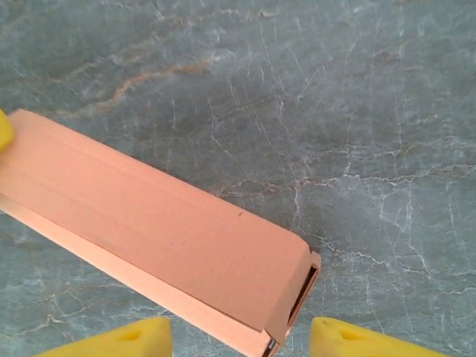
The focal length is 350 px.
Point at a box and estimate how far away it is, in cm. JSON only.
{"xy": [155, 225], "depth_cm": 12.9}
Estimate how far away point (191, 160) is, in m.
0.255
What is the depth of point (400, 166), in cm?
22.3
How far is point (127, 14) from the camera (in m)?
0.284
